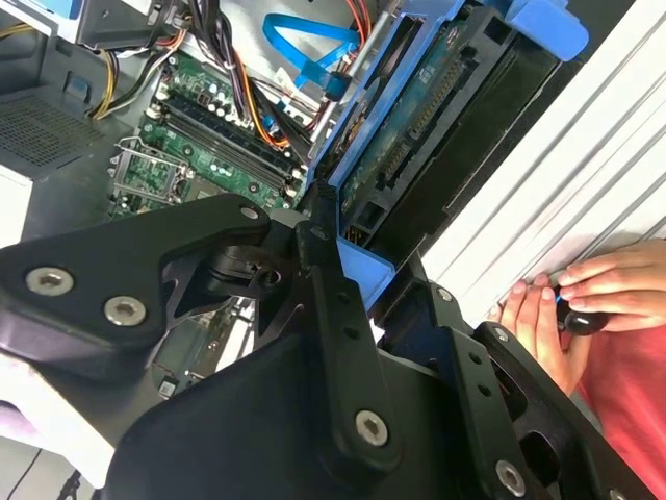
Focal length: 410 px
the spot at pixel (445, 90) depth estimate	10.4 cm
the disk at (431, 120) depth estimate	10.8 cm
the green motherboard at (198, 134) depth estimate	40.5 cm
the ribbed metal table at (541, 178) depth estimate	42.8 cm
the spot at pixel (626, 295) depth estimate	41.0 cm
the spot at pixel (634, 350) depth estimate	58.4 cm
